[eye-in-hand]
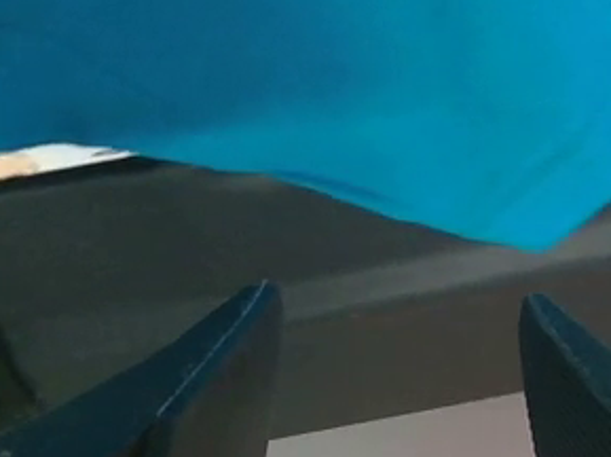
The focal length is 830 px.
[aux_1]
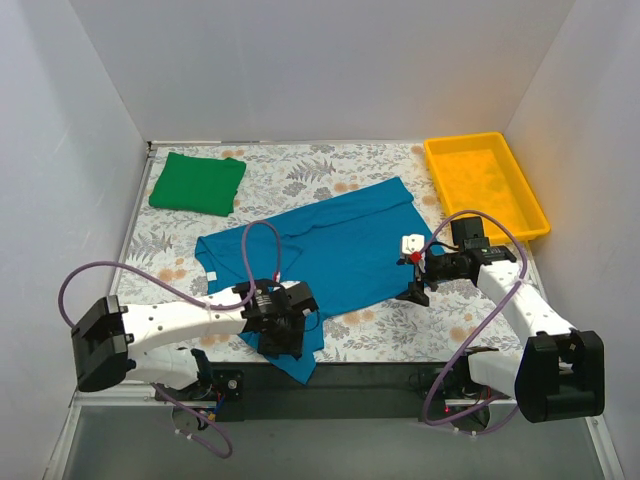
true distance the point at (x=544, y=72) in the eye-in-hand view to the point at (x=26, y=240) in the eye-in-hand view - 12.9 cm.
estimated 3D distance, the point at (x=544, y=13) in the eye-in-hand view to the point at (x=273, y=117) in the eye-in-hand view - 6.1 cm.
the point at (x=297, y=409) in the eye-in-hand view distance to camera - 26.7 cm.
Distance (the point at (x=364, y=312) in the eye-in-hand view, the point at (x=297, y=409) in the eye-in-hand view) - 5.0 cm.
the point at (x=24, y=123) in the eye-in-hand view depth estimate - 17.5 cm.
